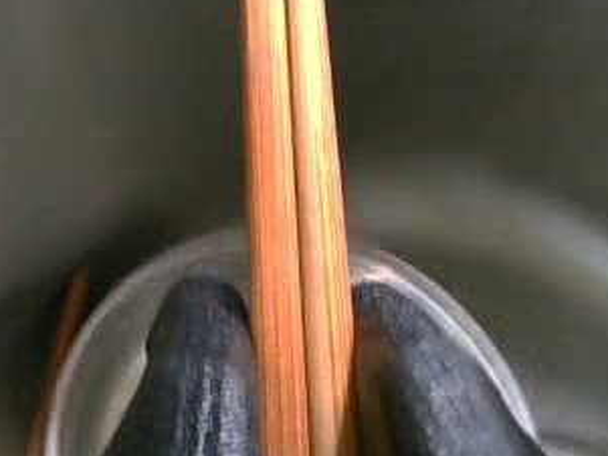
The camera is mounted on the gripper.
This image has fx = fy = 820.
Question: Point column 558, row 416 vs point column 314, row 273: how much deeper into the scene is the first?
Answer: 27.3 cm

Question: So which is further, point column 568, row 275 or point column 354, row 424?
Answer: point column 568, row 275

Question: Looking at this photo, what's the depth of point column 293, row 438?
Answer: 7.9 cm

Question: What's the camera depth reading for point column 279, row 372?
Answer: 8.2 cm

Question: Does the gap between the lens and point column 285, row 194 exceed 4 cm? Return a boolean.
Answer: true

